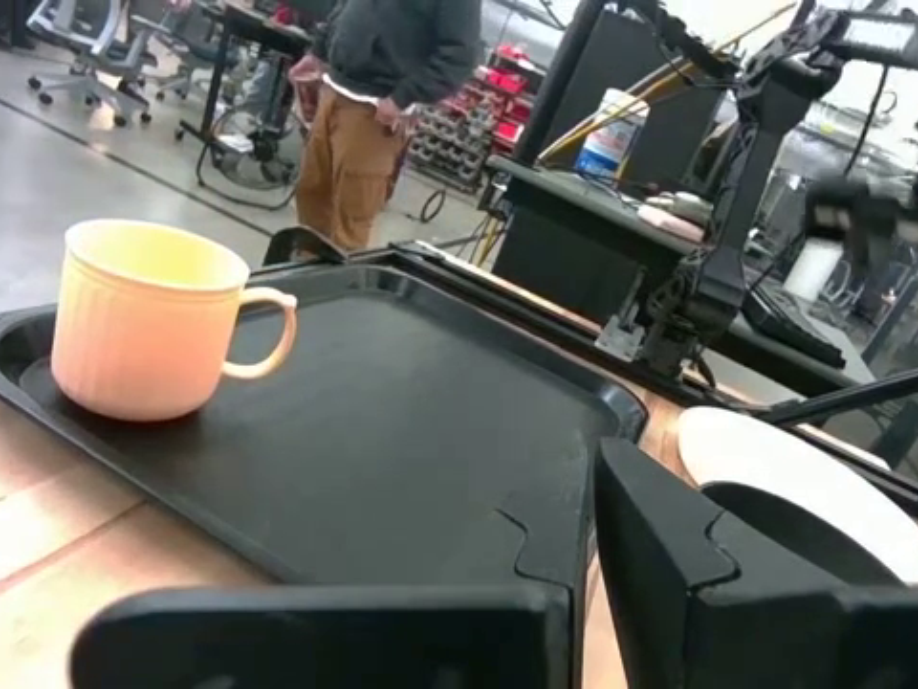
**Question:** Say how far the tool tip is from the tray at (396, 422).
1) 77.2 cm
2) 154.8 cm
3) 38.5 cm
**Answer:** 3

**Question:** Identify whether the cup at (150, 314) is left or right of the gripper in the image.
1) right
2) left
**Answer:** 2

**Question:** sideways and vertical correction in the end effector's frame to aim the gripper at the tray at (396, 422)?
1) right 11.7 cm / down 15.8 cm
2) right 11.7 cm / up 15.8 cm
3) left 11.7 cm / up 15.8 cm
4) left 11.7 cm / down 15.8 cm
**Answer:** 4

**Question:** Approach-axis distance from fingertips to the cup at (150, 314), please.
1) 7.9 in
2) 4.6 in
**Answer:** 1

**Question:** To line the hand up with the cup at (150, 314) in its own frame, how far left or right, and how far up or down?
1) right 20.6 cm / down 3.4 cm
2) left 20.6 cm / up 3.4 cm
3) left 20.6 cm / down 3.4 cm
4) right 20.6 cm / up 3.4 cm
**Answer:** 3

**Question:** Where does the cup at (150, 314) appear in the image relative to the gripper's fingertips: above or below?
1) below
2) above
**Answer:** 2

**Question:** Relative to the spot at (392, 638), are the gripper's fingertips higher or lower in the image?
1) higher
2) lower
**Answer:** 1

